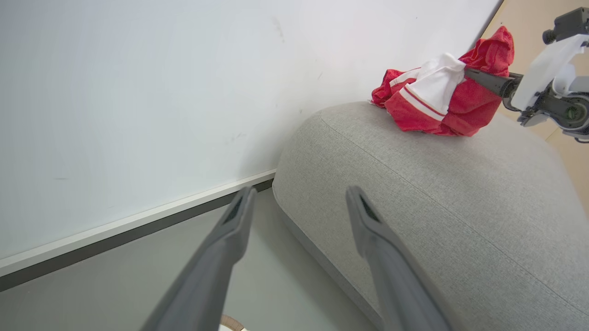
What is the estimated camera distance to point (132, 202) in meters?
0.424

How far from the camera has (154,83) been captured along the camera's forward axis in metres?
0.328

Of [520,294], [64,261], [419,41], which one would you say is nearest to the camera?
[520,294]

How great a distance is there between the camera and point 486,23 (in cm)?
117.5

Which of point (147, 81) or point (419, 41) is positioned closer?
point (147, 81)

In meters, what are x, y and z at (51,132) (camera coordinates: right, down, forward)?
(-0.318, -0.055, 0.275)

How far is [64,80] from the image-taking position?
255 millimetres

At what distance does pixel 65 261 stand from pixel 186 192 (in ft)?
0.784

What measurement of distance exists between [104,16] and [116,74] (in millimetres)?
68

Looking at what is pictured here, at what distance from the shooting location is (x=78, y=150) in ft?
1.018

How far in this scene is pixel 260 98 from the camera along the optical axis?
0.483 m

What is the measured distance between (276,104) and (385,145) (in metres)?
0.271

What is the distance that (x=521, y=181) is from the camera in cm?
36.1

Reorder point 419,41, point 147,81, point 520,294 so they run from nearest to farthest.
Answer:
point 520,294
point 147,81
point 419,41

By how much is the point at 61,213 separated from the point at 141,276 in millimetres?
175

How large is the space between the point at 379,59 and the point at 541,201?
569 millimetres

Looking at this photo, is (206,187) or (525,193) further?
(206,187)

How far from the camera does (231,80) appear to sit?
40.9 centimetres

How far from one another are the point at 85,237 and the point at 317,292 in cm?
46.6

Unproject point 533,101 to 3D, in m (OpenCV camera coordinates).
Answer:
(0.324, -0.101, 0.290)

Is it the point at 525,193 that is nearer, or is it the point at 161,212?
the point at 525,193

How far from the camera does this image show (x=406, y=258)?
0.221ft

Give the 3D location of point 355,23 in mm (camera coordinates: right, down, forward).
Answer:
(145, -369, 536)
